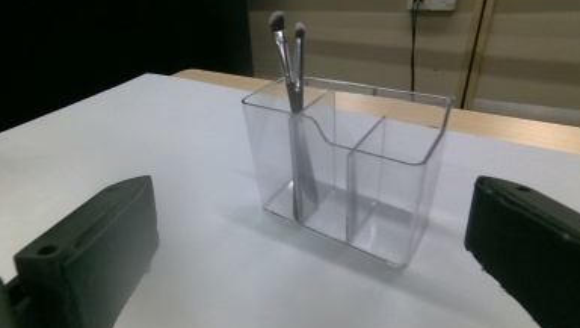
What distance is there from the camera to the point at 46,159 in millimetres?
393

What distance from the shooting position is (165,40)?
1022mm

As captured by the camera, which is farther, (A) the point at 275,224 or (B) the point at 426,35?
(B) the point at 426,35

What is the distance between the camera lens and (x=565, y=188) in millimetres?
272

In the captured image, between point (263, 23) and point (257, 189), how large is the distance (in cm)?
155.8

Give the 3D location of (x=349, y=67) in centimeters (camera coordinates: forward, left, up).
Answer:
(156.1, -28.1, 45.8)

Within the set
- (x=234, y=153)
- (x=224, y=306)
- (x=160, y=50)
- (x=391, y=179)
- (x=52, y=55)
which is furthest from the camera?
(x=160, y=50)

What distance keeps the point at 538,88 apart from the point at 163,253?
1438mm

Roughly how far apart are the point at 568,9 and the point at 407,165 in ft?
4.310

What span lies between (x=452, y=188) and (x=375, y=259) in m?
0.106

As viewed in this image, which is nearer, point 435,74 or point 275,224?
point 275,224

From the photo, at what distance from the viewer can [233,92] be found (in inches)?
20.24

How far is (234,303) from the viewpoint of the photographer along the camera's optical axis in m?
0.211

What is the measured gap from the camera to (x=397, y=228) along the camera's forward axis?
20.7cm

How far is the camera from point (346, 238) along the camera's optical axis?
23.9 cm

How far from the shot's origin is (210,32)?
46.32 inches

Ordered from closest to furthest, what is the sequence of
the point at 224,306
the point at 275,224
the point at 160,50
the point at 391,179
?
the point at 391,179
the point at 224,306
the point at 275,224
the point at 160,50

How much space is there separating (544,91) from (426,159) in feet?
4.483

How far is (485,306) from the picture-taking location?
0.640 feet

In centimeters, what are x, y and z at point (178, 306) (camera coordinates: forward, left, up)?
(21.3, 7.3, -9.4)

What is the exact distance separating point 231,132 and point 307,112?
19.8cm

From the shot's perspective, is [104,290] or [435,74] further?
[435,74]

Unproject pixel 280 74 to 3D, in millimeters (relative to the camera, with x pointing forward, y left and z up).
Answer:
(1802, 55, 489)
